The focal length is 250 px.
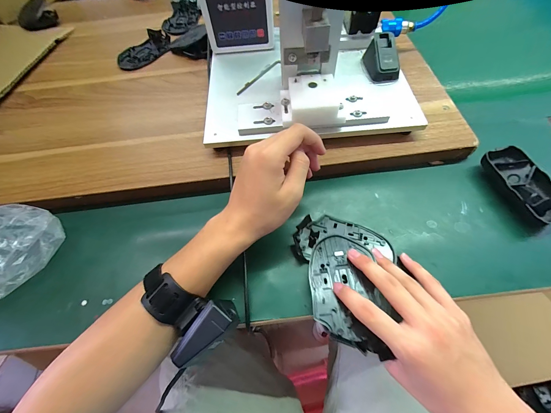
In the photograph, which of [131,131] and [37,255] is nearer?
[37,255]

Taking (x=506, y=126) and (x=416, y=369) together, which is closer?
(x=416, y=369)

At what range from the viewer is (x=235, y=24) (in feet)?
1.329

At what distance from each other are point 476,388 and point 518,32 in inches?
45.12

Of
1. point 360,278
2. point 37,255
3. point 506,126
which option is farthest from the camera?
point 506,126

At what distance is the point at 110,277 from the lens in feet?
1.079

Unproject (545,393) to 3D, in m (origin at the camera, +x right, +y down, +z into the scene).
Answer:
(0.582, 0.402, 0.544)

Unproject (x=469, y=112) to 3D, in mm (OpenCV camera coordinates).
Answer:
(316, -153, 411)

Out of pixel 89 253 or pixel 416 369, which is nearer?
pixel 416 369

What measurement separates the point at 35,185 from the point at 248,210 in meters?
0.341

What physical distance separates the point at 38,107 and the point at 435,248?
0.655 meters

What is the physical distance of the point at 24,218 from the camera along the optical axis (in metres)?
0.317

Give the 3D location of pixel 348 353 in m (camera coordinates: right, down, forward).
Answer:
(0.122, 0.247, 0.423)

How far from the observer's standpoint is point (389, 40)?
37.2cm

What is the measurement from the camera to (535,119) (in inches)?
15.57

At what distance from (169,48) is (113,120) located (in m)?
0.195

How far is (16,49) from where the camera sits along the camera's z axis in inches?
22.17

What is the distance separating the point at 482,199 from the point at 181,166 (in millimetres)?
412

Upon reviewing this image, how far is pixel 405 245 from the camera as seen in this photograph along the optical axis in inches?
12.28

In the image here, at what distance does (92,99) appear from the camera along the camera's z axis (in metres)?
0.459

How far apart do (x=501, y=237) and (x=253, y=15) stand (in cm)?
46.8

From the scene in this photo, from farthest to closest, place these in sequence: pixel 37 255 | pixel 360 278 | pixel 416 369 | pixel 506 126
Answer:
pixel 506 126 > pixel 37 255 > pixel 360 278 > pixel 416 369

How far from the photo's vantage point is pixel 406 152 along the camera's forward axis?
1.138ft
